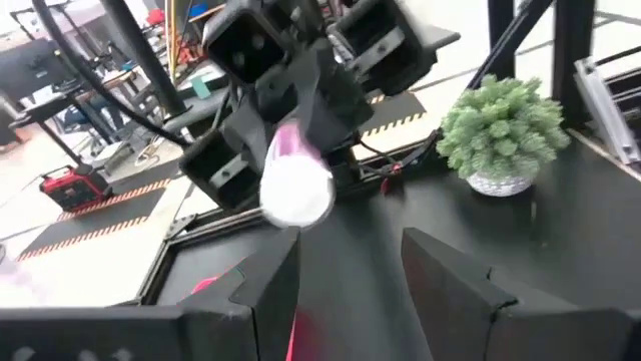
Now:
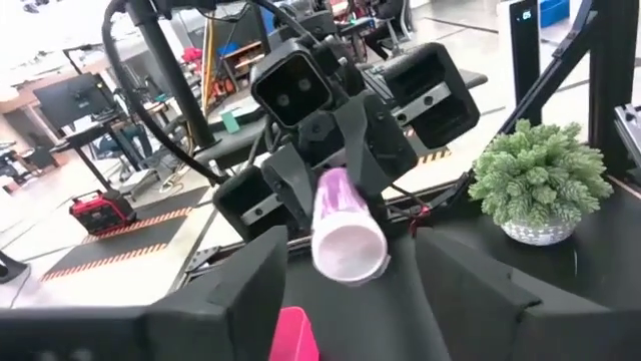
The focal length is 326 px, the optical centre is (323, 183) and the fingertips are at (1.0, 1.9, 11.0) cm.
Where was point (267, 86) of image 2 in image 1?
[221, 45]
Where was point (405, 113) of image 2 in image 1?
[359, 64]
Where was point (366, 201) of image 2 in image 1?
[320, 151]
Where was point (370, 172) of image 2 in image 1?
[323, 124]
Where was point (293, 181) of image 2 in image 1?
[252, 139]
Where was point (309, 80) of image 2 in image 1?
[262, 37]
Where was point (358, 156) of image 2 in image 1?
[309, 108]
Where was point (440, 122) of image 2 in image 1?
[394, 72]
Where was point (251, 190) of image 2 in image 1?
[217, 153]
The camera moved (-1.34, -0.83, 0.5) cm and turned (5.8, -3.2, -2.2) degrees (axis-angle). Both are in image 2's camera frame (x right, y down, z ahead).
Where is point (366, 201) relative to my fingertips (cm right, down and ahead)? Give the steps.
Match in image 1: (320, 151)
Lens distortion: small
Corrected for the turn = (320, 151) rotated by (-5.8, 3.2, 2.2) degrees = (339, 184)
Shift in x = 339 - 366 = -27 px
Pixels from centre = 339 - 323 = 16 px
Depth = (focal length * move right - pixels from centre * move ahead) / shift = (326 * (-1.34) - 16 * 0.5) / (-27) = (-436.84 - 8) / (-27) = -444.84 / (-27) = 16.5 cm
Right of the camera = (x - centre x) * depth / focal length = (366 - 323) * 16.5 / 326 = 2.2 cm
Down from the camera = (y - centre y) * depth / focal length = (201 - 183) * 16.5 / 326 = 0.9 cm
From the fingertips = (right, down, depth) - fingertips = (2.2, 0.9, 16.5) - (1.0, 1.9, 11.0) = (1.2, -1.0, 5.5) cm
Between the fingers? no
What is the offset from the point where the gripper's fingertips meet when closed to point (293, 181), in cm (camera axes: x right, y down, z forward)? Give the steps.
Match in image 1: (252, 139)
Lens distortion: small
Corrected for the turn = (252, 139) rotated by (-5.8, 3.2, 2.2) degrees = (272, 170)
Shift in x = 272 - 293 = -21 px
Pixels from centre = 272 - 323 = -51 px
Depth = (focal length * move right - pixels from centre * move ahead) / shift = (326 * (-1.34) - (-51) * 0.5) / (-21) = (-436.84 - (-25.5)) / (-21) = -411.34 / (-21) = 19.6 cm
Right of the camera = (x - centre x) * depth / focal length = (293 - 323) * 19.6 / 326 = -1.8 cm
Down from the camera = (y - centre y) * depth / focal length = (181 - 183) * 19.6 / 326 = -0.1 cm
From the fingertips = (right, down, depth) - fingertips = (-1.8, -0.1, 19.6) - (1.0, 1.9, 11.0) = (-2.8, -2.0, 8.6) cm
Between the fingers? no
